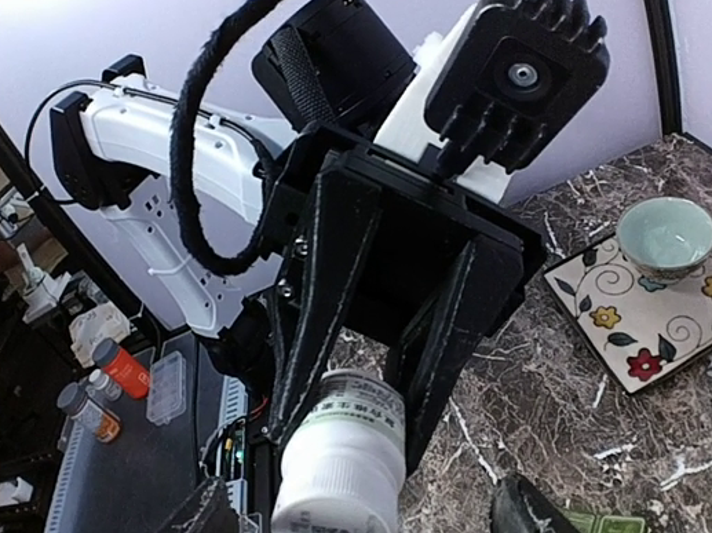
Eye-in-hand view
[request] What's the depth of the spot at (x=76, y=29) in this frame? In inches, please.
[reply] 20.2in.
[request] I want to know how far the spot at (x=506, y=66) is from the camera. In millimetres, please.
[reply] 105mm.
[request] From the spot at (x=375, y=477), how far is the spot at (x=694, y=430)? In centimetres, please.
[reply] 41.9cm.
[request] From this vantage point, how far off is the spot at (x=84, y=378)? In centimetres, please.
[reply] 83.9cm.
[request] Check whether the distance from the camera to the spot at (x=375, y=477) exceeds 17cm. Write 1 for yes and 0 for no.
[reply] 0
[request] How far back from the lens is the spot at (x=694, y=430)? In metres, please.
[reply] 0.346m.
